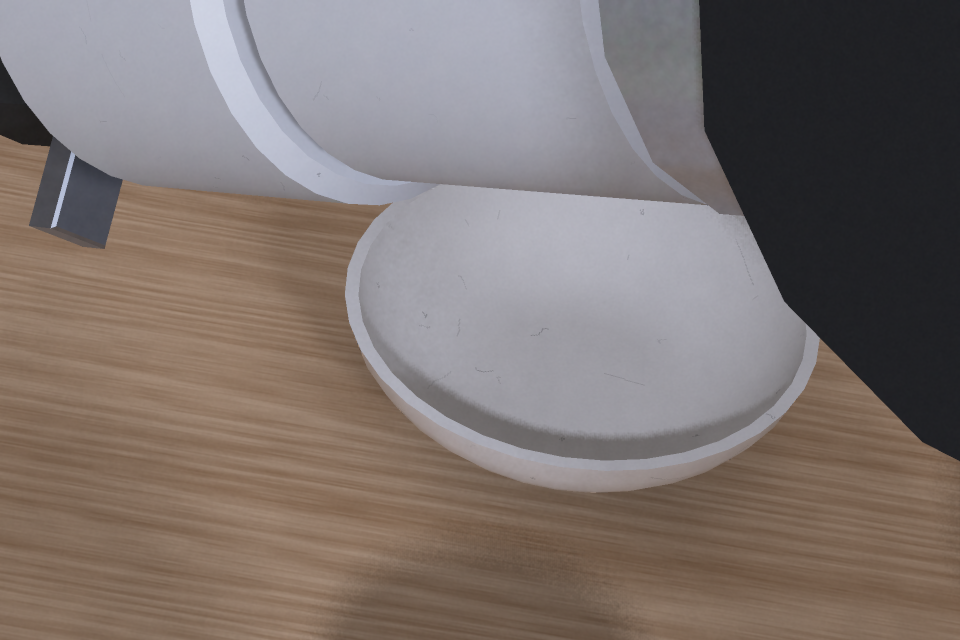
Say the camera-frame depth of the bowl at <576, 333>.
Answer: 56 cm
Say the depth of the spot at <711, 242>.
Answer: 57 cm
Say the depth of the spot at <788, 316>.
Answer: 55 cm
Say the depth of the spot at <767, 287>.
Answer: 56 cm
